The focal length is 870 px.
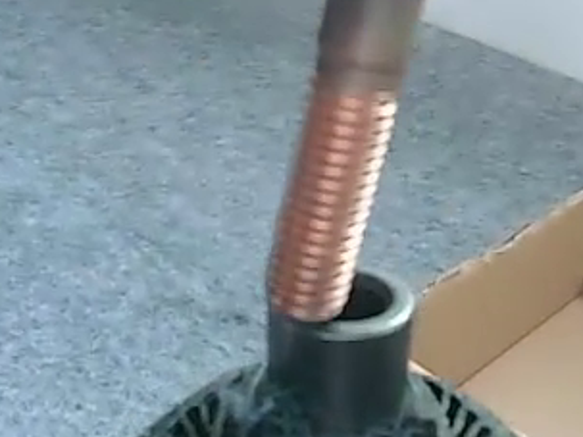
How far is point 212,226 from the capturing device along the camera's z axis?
1.260ft

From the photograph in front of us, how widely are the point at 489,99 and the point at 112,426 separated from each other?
12.07 inches

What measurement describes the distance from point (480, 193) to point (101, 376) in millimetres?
196

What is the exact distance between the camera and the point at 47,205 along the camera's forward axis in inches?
15.70

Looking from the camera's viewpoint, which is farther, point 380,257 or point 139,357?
point 380,257

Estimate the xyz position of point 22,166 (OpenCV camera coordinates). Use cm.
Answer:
(-12.7, -2.5, 42.9)

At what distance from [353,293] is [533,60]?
1.553ft

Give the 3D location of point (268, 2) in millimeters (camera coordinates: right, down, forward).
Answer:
(-16, -157, 638)

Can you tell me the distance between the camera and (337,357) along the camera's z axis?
3.96 inches

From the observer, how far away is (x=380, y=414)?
10.6cm

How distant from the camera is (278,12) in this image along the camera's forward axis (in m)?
0.622

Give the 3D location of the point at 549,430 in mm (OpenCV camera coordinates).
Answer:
(84, 69, 275)

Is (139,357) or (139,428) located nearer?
(139,428)

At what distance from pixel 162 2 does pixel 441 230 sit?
0.339 meters

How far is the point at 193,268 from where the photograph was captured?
35.7 centimetres

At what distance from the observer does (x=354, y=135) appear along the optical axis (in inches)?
3.62

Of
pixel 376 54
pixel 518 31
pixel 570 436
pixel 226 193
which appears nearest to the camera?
pixel 376 54

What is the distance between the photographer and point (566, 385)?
29.2 cm

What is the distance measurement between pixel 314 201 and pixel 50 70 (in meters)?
0.463

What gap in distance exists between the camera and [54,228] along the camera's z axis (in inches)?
15.07

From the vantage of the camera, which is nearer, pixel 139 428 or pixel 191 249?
pixel 139 428

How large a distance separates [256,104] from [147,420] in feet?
0.793

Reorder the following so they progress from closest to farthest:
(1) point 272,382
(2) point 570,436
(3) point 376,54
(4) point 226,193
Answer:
(3) point 376,54 < (1) point 272,382 < (2) point 570,436 < (4) point 226,193
